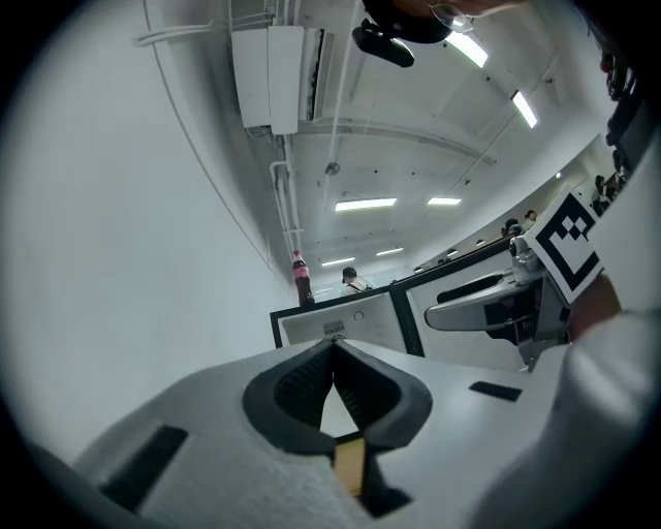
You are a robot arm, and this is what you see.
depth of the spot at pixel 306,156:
227 cm.
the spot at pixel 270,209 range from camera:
309 cm.
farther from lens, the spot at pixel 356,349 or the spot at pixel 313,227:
The spot at pixel 313,227.
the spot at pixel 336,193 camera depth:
335 cm.
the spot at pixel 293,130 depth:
122 cm.
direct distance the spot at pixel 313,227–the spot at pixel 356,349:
456 cm.
